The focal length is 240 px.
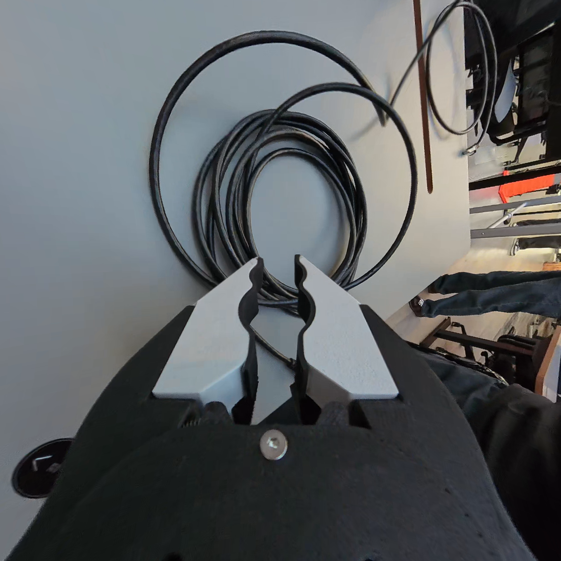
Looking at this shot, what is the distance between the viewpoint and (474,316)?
2771 mm

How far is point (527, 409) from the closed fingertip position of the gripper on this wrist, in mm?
363

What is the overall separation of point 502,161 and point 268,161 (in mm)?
4027

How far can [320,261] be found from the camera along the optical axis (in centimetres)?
26.2

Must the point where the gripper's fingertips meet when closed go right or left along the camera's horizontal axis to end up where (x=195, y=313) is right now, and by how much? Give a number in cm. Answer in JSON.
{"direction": "left", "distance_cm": 3.2}

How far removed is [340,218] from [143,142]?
202 mm

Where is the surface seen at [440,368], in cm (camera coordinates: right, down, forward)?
(27.4, 15.1, 40.3)

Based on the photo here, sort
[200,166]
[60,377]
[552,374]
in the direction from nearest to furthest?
[60,377]
[200,166]
[552,374]

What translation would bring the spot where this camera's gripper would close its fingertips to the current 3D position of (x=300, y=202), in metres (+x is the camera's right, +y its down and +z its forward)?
(0.021, -0.065, 0.086)

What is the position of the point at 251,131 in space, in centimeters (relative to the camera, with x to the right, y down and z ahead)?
(-2.3, -11.9, 18.7)

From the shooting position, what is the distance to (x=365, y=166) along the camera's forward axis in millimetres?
293

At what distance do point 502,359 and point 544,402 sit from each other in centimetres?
220.5

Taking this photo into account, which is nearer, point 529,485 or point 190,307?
point 190,307

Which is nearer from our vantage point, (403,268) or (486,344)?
(403,268)

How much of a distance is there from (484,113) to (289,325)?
97.1 cm

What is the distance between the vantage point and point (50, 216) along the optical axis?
0.443ft

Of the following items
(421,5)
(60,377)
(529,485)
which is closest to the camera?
(60,377)

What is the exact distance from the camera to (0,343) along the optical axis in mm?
128

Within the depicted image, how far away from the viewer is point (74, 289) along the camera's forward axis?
0.472 ft

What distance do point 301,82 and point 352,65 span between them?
0.056m

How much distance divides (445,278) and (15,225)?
2.338 metres

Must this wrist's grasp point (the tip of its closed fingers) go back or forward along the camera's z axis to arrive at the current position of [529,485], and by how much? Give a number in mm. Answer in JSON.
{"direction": "forward", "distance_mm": 58}

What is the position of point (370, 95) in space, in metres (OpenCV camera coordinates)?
(0.077, -0.158, 0.201)

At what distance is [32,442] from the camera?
13.8 cm

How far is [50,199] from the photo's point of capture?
0.442ft

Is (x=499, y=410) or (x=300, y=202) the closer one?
(x=300, y=202)

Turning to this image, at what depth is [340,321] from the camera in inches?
3.41
